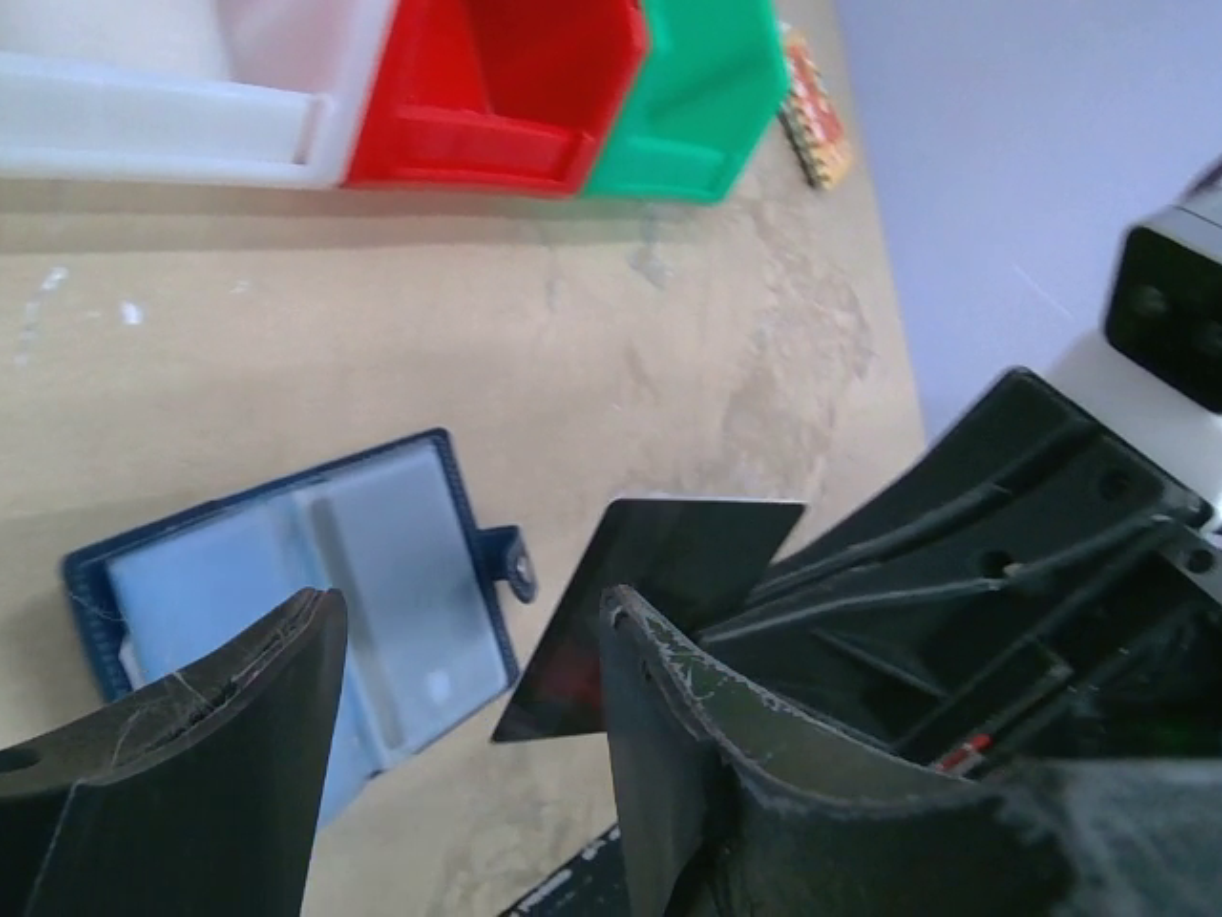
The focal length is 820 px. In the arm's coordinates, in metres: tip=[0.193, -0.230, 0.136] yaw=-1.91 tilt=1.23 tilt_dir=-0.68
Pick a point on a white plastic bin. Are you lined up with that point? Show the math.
White plastic bin: at (159, 90)
Going straight down, the gripper lands at: (185, 632)
Error right in the picture ≈ -0.042 m
Error up in the picture ≈ 0.129 m
Picture right, in the arm's axes = (cos(yaw), sin(yaw)) = (cos(-1.91), sin(-1.91)) = (-0.333, -0.943)
Picture up, in the arm's axes = (-sin(yaw), cos(yaw)) = (0.943, -0.333)
Move = error right × picture right + error up × picture up = -0.042 × (-0.333, -0.943) + 0.129 × (0.943, -0.333) = (0.136, -0.003) m
Goal = tip + move = (0.193, -0.230) + (0.136, -0.003) = (0.329, -0.233) m
Length of the move = √(0.136² + (-0.003)²) = 0.136 m
Lined up (within 0.02 m)? 0.136 ≥ 0.02, so no
